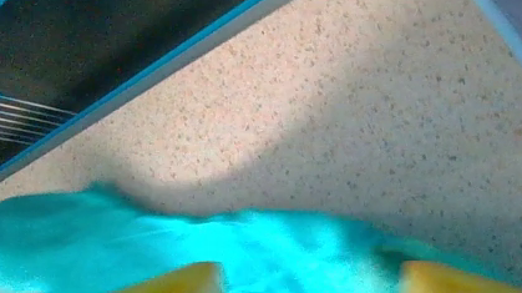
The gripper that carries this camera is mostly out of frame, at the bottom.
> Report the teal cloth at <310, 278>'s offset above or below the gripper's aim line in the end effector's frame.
down by 16.4cm
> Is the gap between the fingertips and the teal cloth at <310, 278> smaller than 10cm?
no
